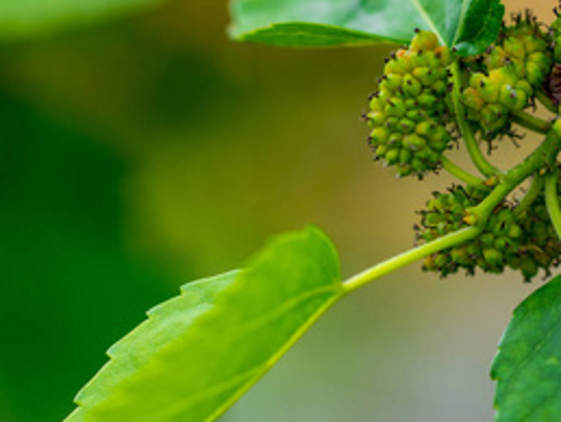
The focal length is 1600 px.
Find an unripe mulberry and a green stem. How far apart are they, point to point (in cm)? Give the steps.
Unripe mulberry: pixel (412, 107), depth ~ 16.0 cm
Green stem: pixel (475, 212), depth ~ 15.6 cm
Gap in the image plane ~ 1.2 cm
Depth gap = 16.0 - 15.6 = 0.4 cm
Distance = sqrt(gap in the image plane**2 + depth gap**2) = sqrt(1.2**2 + 0.4**2) = 1.3 cm
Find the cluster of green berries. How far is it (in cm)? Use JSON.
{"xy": [494, 240], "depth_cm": 15.7}
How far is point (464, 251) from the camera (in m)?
0.158
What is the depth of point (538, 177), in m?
0.159
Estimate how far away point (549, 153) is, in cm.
15.8
